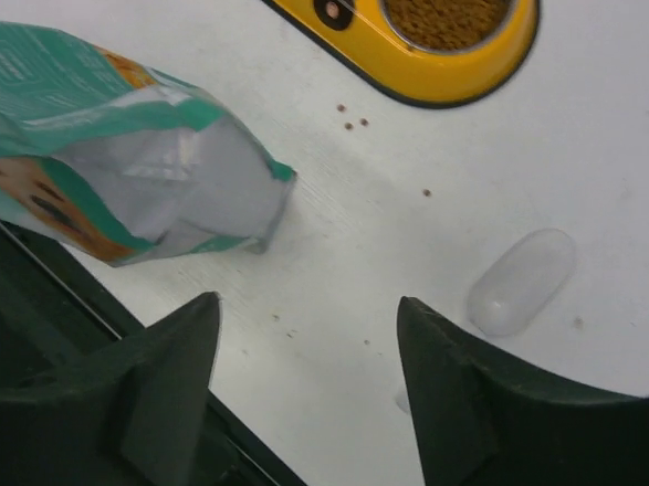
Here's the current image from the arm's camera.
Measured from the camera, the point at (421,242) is 461 millimetres away.
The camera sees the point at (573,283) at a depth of 451 millimetres.
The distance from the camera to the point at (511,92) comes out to 466 millimetres.
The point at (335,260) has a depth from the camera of 464 millimetres.
